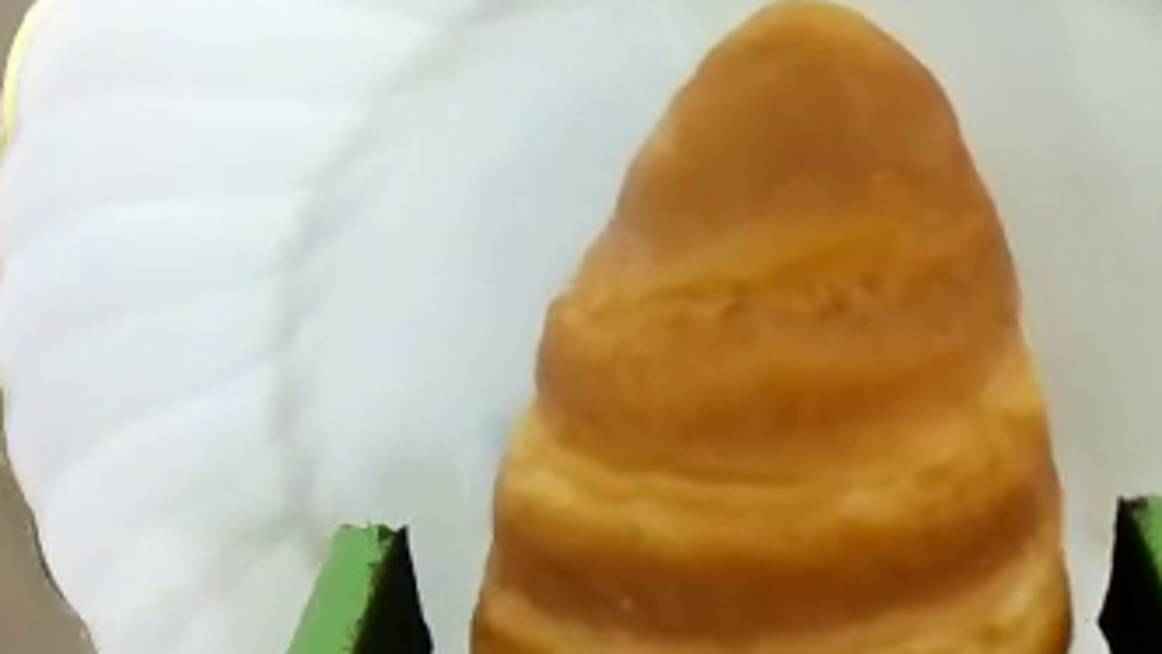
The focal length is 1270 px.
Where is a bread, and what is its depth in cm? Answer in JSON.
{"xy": [771, 634], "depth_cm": 11.3}
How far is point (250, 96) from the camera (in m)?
0.137
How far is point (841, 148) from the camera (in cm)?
11.4
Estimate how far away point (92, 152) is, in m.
0.139
